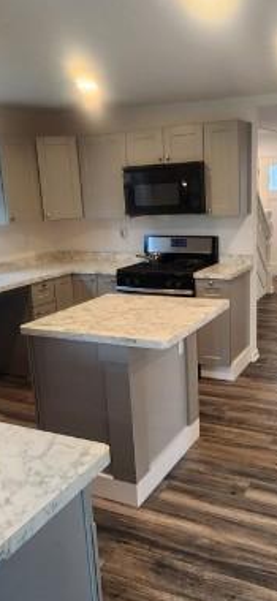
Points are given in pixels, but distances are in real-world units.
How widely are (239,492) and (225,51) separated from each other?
2.47 metres

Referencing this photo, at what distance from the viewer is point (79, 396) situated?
269 centimetres

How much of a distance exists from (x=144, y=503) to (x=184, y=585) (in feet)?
2.02

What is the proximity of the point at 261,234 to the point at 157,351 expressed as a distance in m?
4.82

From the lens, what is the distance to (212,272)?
4168mm

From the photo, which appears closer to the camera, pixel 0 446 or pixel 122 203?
pixel 0 446

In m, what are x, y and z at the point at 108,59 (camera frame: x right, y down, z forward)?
(-0.17, -1.42, 3.04)

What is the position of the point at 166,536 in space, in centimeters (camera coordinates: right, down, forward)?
(14, 117, 240)

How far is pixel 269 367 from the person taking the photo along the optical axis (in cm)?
458

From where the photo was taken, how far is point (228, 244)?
4.67m

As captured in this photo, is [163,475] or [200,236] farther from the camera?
[200,236]

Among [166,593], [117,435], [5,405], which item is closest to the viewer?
[166,593]

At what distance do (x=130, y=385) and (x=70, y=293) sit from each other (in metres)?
2.66

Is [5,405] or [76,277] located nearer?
[5,405]

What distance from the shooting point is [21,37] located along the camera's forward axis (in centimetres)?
259

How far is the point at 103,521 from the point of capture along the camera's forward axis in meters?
2.55

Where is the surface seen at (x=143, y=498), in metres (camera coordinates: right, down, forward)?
(0.03, 1.09, 2.68)

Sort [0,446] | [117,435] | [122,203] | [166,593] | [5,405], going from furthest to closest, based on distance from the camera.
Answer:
[122,203] → [5,405] → [117,435] → [166,593] → [0,446]

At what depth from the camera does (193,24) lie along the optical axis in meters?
2.39

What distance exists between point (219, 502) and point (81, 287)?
2.87m

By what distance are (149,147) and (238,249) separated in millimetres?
1232

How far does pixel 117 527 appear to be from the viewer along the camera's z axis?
8.19ft

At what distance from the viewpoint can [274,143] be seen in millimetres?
8096
